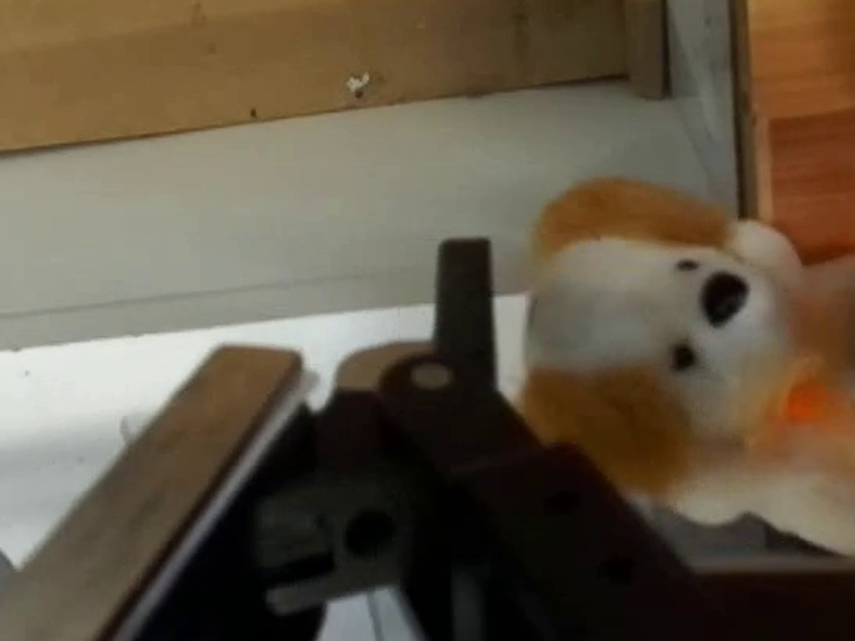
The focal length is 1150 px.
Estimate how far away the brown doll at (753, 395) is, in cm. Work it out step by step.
True size ≈ 4.4 cm
Edges: (726, 522), (788, 238)
Apparent size = √((788 − 726)² + (522 − 238)²) = 291 px
Depth = focal length × true size ÷ apparent size = 1150 × 4.4 ÷ 291 = 17.4 cm
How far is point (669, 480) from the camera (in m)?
0.166
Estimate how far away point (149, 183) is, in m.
0.263
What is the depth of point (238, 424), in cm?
11.1
